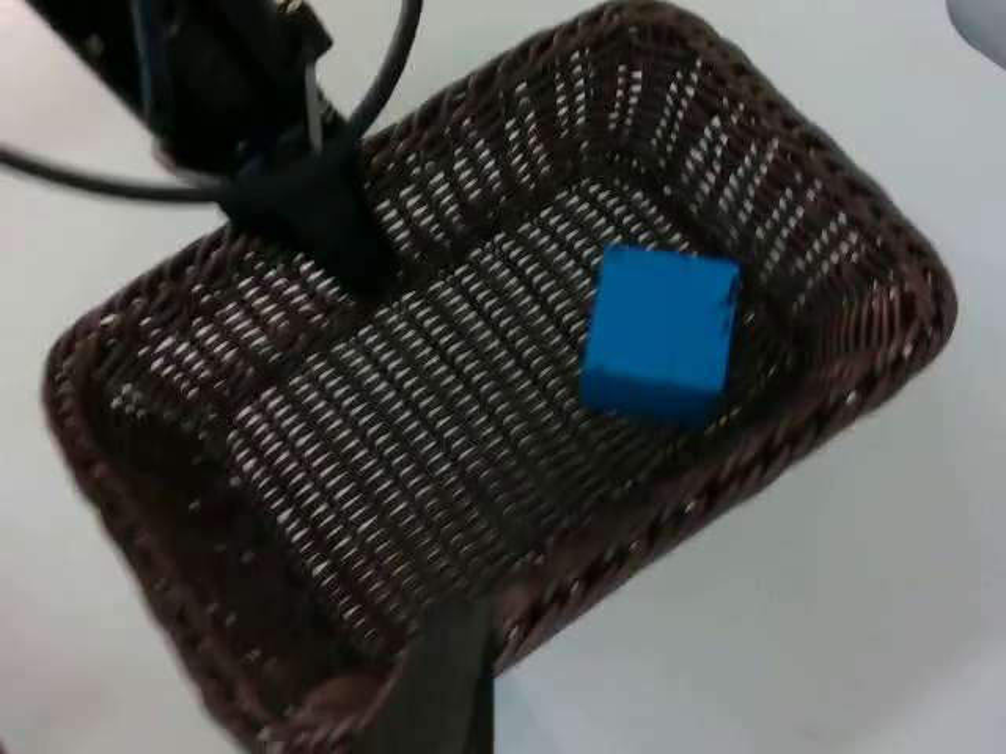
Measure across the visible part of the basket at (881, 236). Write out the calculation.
True size ≈ 30.6 cm
Edge pixels: (139, 584), (843, 153)
Size in the image = sqrt((843 - 139)^2 + (584 - 153)^2) = 825 px
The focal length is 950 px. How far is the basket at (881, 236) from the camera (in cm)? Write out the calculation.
Distance = focal length * true size / size in the image = 950 * 30.6 / 825 = 35.2 cm
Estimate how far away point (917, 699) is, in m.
0.45
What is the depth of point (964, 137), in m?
0.57
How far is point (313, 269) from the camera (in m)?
0.46
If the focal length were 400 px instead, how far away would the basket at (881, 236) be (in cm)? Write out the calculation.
Distance = focal length * true size / size in the image = 400 * 30.6 / 825 = 14.8 cm
